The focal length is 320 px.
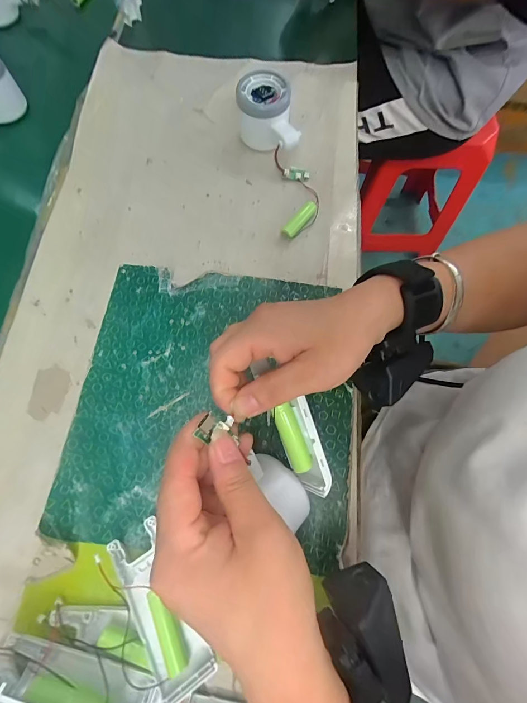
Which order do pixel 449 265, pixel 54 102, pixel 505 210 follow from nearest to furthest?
pixel 449 265 < pixel 54 102 < pixel 505 210

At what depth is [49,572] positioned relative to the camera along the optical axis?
24.3 cm

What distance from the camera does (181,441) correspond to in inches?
6.23

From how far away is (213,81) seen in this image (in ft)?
1.329

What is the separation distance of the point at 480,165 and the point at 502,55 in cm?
32.9

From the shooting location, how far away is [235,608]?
0.125 m

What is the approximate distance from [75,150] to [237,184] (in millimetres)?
196

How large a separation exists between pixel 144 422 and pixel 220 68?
459mm

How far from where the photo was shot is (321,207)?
347 millimetres

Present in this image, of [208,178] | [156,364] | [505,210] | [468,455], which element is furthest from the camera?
[505,210]

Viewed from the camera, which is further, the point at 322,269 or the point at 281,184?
the point at 281,184

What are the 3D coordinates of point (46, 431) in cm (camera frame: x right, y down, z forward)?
(-18.9, 6.9, 27.5)

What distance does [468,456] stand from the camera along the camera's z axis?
181 millimetres

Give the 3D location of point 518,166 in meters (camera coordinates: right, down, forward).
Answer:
(1.102, -0.796, 1.362)

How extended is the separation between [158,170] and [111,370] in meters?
0.243

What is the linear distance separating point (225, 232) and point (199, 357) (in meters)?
0.143

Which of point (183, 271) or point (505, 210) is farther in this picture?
point (505, 210)

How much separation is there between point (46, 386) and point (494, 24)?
0.841 metres

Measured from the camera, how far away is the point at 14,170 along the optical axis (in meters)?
0.448

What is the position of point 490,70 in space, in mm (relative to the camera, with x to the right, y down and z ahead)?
(413, -509, 573)

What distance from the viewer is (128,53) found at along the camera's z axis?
424 mm

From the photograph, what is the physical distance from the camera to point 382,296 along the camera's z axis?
0.190 meters

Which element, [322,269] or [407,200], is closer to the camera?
[322,269]
